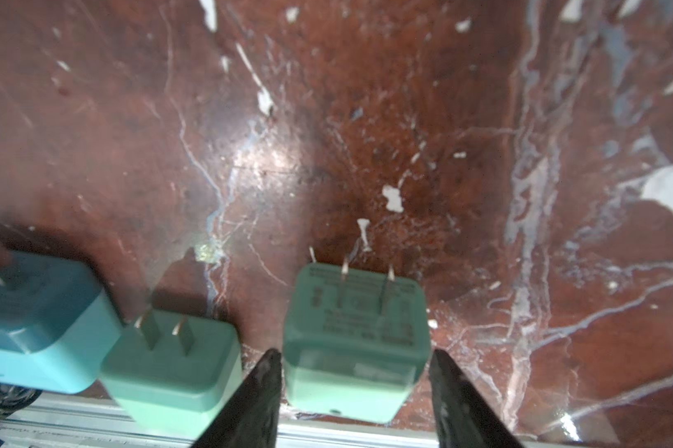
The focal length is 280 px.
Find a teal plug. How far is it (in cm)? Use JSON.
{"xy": [31, 317], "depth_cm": 8.7}
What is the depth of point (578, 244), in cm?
8.2
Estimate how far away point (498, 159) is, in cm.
7.0
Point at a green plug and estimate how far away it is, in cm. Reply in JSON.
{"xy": [354, 330], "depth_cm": 7.4}
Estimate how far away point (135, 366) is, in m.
0.099
